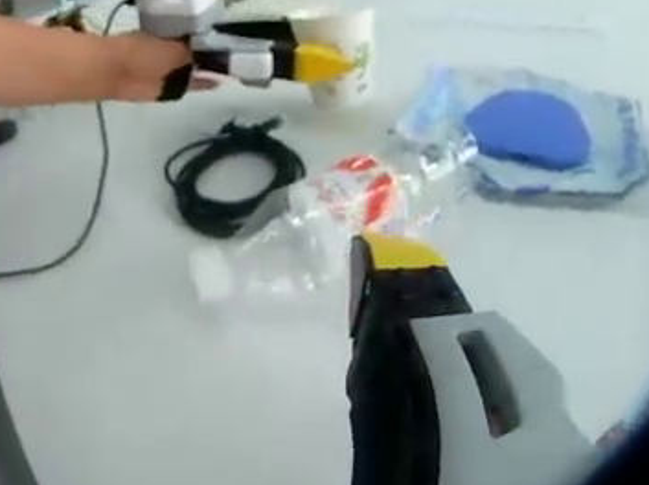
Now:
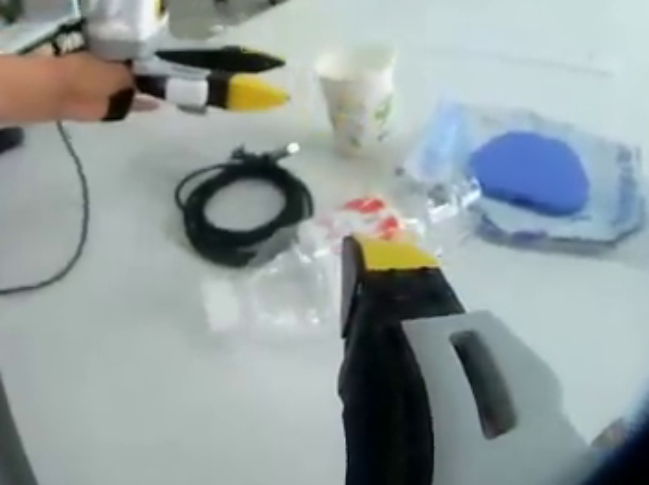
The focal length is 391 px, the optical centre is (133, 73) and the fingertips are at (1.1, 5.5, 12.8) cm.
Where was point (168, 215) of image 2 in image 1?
[159, 191]
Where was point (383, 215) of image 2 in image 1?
[375, 173]
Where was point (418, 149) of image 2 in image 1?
[410, 111]
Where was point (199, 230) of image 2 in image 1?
[190, 204]
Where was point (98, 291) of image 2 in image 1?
[92, 272]
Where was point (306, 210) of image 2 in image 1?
[298, 175]
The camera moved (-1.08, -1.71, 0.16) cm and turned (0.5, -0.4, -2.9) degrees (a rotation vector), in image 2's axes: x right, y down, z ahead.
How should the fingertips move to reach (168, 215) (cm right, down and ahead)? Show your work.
Same point in image 1: (159, 191)
Lens distortion: too large to triangulate
Depth by eye ≈ 32.2 cm
Right of the camera ≈ 3.0 cm
Down from the camera ≈ 12.4 cm
Offset = (right, down, depth) - fingertips = (3.0, 12.4, 32.2) - (1.1, 5.5, 12.8) = (1.9, 6.9, 19.4) cm
Between the fingers? no
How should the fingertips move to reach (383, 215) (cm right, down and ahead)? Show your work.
Same point in image 1: (375, 173)
Lens distortion: too large to triangulate
Depth by eye ≈ 16.5 cm
Right of the camera ≈ 13.1 cm
Down from the camera ≈ 7.5 cm
Offset = (right, down, depth) - fingertips = (13.1, 7.5, 16.5) - (1.1, 5.5, 12.8) = (12.0, 2.0, 3.7) cm
Between the fingers? no
